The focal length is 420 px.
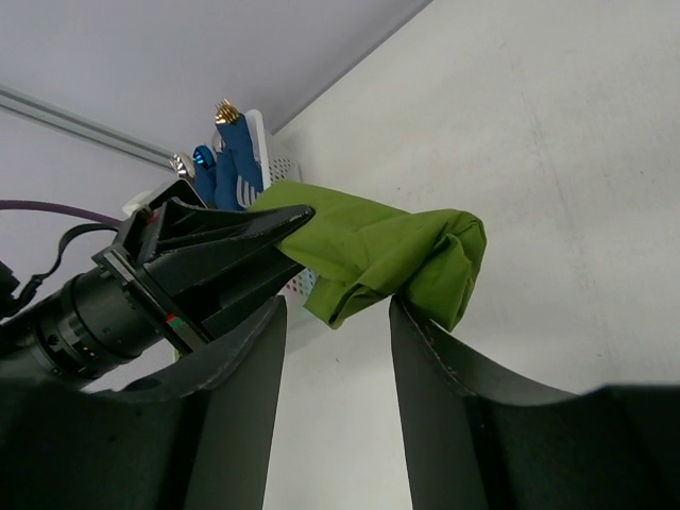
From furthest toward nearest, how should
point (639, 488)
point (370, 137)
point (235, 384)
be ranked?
point (370, 137)
point (235, 384)
point (639, 488)

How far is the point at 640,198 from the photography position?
327 millimetres

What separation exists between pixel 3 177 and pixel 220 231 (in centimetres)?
63.0

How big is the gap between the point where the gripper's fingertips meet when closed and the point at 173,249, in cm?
10.3

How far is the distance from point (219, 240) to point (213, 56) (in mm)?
561

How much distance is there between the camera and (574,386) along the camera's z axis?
1.078ft

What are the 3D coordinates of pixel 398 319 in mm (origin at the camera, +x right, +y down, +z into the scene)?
(19, 19, 135)

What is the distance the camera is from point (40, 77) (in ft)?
2.121

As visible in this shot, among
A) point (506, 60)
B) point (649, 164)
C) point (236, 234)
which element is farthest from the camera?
point (506, 60)

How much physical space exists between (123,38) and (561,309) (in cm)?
67.3

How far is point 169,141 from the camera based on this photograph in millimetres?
820

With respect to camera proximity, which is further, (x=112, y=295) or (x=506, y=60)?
(x=506, y=60)

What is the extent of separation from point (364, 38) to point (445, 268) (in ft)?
2.042

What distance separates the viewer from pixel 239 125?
617 mm

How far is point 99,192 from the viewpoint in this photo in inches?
28.80

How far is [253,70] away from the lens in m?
0.681

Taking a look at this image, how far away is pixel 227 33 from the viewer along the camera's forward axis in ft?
2.006

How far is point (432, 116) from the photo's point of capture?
50.6cm

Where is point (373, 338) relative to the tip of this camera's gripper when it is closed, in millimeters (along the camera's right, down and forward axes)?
(39, 74, 340)

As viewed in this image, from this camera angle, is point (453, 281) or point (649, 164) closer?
point (453, 281)

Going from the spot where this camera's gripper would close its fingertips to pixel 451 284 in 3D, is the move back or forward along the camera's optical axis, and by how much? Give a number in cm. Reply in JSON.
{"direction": "back", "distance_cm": 2.2}

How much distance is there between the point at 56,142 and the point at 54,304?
0.628 meters

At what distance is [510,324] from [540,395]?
33.7 cm

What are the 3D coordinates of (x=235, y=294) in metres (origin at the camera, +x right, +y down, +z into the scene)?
(-0.056, 0.018, 0.218)

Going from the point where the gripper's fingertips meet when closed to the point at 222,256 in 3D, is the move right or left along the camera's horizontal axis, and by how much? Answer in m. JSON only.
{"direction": "left", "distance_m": 0.057}

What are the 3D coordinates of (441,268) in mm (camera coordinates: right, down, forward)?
(31, 2, 128)

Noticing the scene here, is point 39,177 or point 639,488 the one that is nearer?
point 639,488
